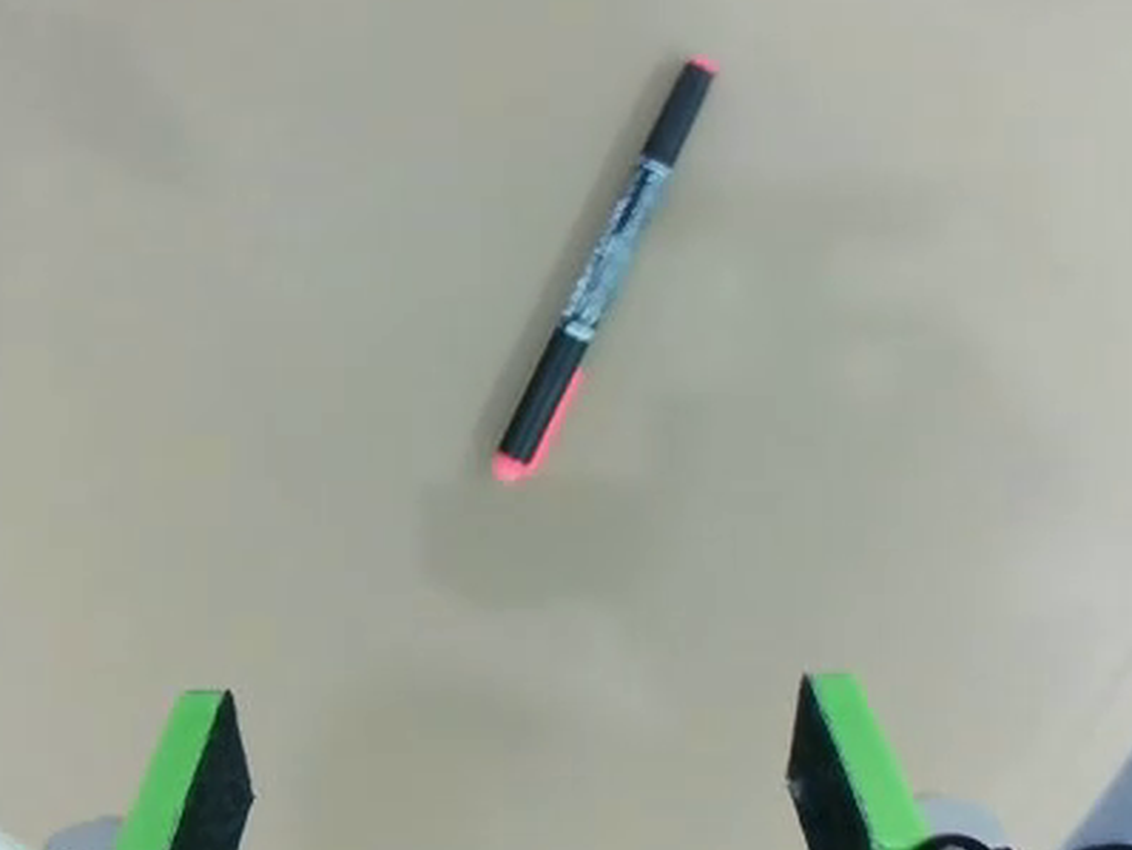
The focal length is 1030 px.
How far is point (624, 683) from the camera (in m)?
0.330
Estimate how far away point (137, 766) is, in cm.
33.9
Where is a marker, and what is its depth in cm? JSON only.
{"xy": [556, 376], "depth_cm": 30.0}
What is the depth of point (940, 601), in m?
0.324
